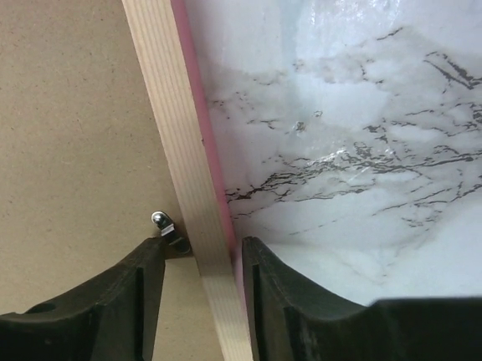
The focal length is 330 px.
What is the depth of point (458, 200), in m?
0.134
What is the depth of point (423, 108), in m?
0.121
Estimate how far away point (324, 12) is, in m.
0.111
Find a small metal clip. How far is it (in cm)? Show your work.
Position in the image: (176, 241)
Edge pixels: (154, 212), (186, 253)
Span in the image = sqrt((186 - 154)^2 + (253 - 212)^2) = 52 px
True span: about 2.5 cm
Distance = focal length * true span / span in the image = 330 * 2.5 / 52 = 15.9 cm
